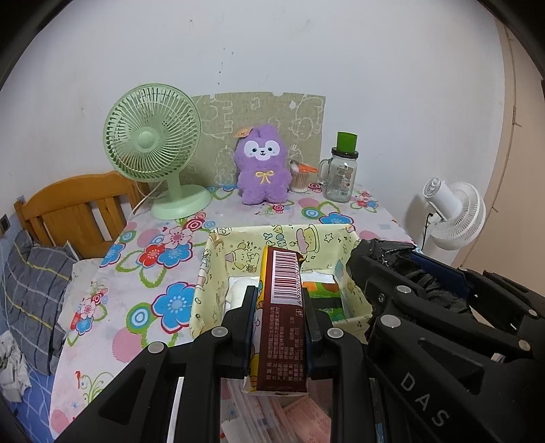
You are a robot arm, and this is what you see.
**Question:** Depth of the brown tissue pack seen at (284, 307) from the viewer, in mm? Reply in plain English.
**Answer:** In this image, the depth of the brown tissue pack seen at (284, 307) is roughly 87 millimeters.

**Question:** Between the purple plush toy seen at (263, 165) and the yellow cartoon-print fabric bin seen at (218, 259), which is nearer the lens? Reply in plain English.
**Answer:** Between the yellow cartoon-print fabric bin seen at (218, 259) and the purple plush toy seen at (263, 165), the one that comes first in depth is the yellow cartoon-print fabric bin.

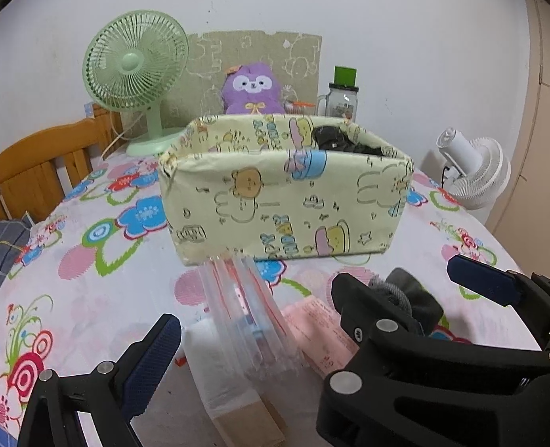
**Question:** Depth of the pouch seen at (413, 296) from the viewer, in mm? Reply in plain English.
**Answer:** In this image, the depth of the pouch seen at (413, 296) is roughly 140 millimeters.

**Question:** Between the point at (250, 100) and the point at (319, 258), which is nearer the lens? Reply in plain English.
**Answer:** Between the point at (319, 258) and the point at (250, 100), the one that comes first in depth is the point at (319, 258).

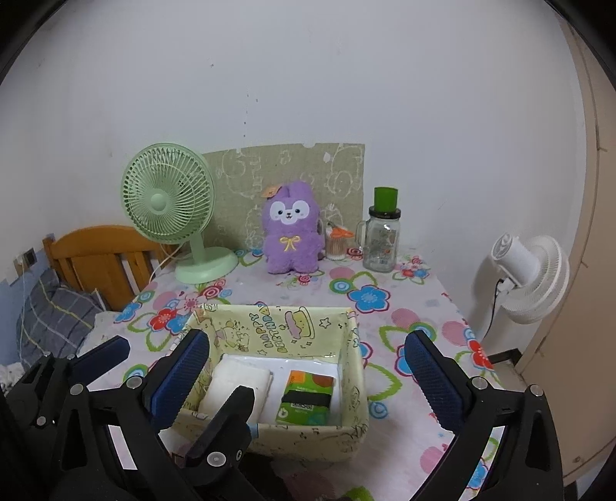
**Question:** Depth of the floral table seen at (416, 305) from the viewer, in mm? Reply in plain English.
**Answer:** In this image, the depth of the floral table seen at (416, 305) is roughly 414 millimeters.

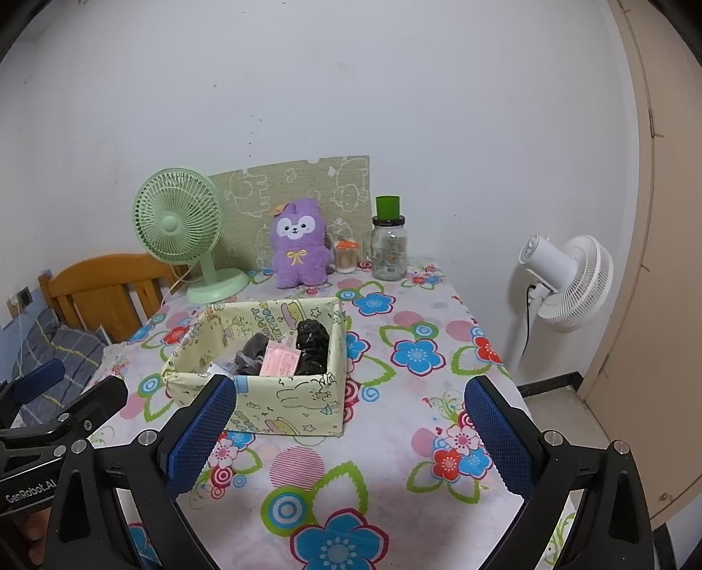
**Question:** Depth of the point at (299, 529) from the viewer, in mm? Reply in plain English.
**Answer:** In this image, the depth of the point at (299, 529) is roughly 181 millimeters.

